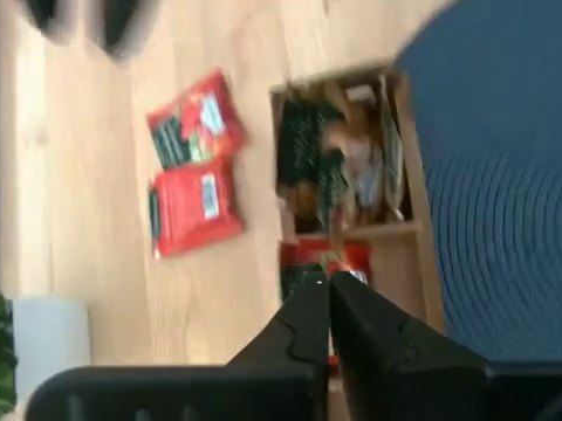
Query: What is the fingertip distance to the red sachet at x=192, y=192 (metres)? Tell me briefly.
Result: roughly 0.188 m
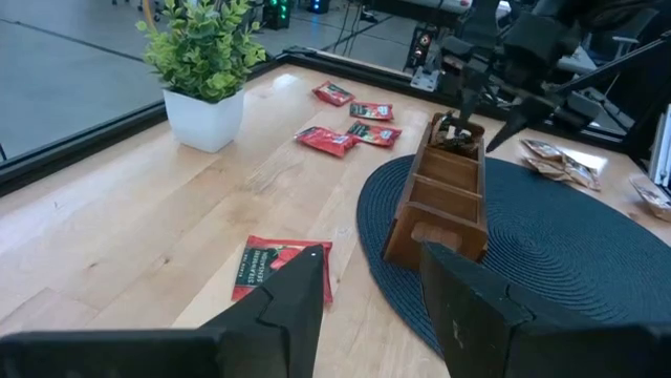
Query: What is the fingertip distance to the red tea sachet at x=381, y=135 (metres)? Tell me briefly.
Result: roughly 0.426 m
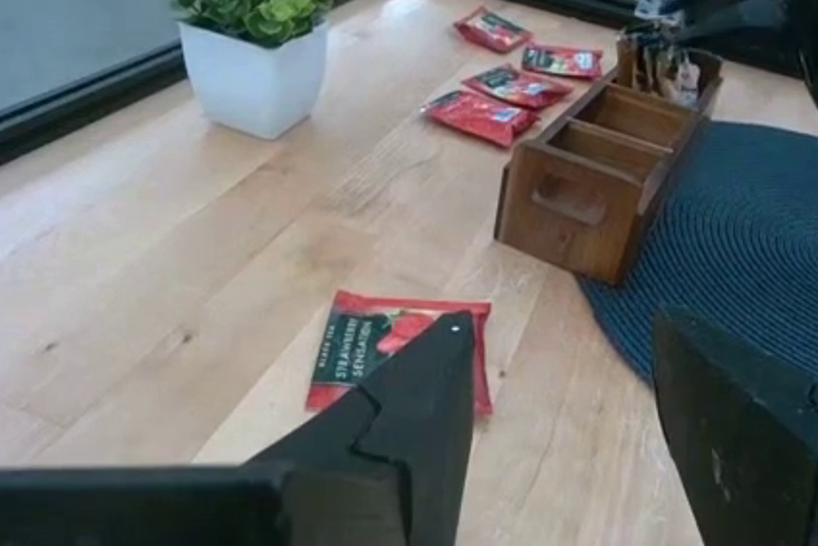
Query: What is the fingertip distance to the red sachet at x=471, y=112 (metres)? Tell me briefly.
Result: roughly 0.375 m
